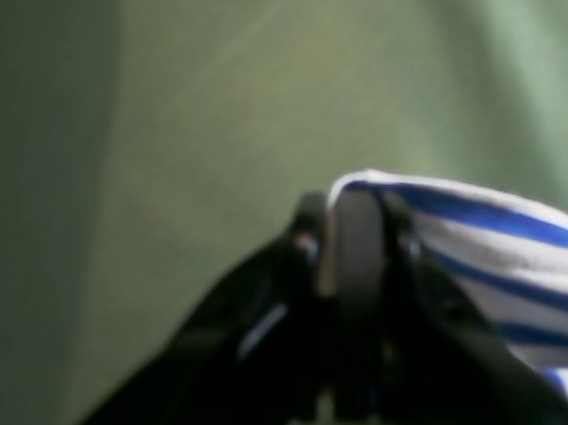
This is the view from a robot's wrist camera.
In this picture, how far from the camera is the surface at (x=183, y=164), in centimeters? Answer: 22.5 cm
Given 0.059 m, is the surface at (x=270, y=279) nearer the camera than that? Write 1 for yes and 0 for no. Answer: 0
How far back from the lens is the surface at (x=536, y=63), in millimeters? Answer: 238 mm
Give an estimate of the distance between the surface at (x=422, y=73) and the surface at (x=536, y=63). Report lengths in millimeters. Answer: 52 mm
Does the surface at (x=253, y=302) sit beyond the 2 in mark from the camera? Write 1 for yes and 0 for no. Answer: 1
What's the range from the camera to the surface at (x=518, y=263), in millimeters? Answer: 141 mm
